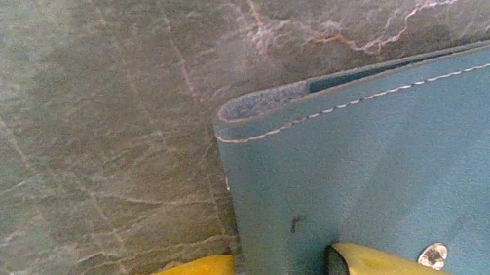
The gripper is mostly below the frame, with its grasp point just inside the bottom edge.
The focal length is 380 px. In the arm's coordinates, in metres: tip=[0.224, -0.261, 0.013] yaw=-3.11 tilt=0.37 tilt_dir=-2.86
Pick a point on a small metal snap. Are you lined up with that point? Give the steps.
Small metal snap: at (433, 255)
Where the gripper would land: (283, 261)
Error right in the image ≈ 0.038 m
Error up in the image ≈ -0.002 m
Image right, in the arm's axes = (cos(yaw), sin(yaw)) = (cos(-3.11), sin(-3.11)) = (-1.000, -0.032)
Image up, in the arm's axes = (-sin(yaw), cos(yaw)) = (0.032, -1.000)
Move = error right × image right + error up × image up = 0.038 × (-1.000, -0.032) + (-0.002) × (0.032, -1.000) = (-0.038, 0.001) m
Target = tip + move = (0.224, -0.261) + (-0.038, 0.001) = (0.186, -0.260) m
Length of the move = √((-0.038)² + 0.001²) = 0.038 m
Lined up (within 0.02 m)? 0.038 ≥ 0.02, so no
